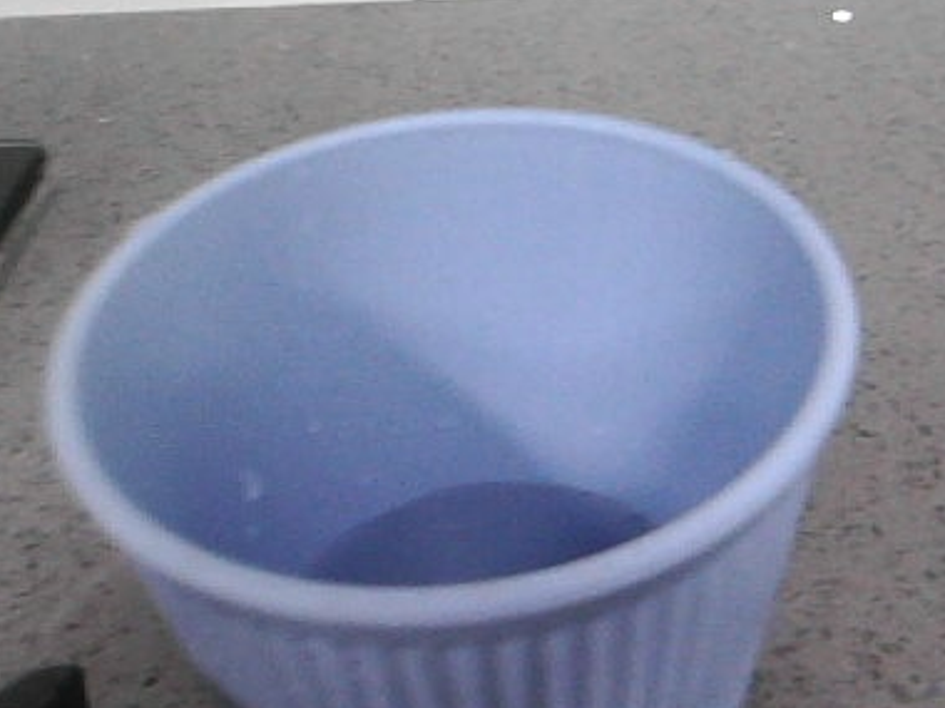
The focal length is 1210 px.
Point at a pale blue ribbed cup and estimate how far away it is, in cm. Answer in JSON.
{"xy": [446, 411], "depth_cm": 17.2}
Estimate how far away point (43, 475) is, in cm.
27.0
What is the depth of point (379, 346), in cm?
16.5
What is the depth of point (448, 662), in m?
0.10
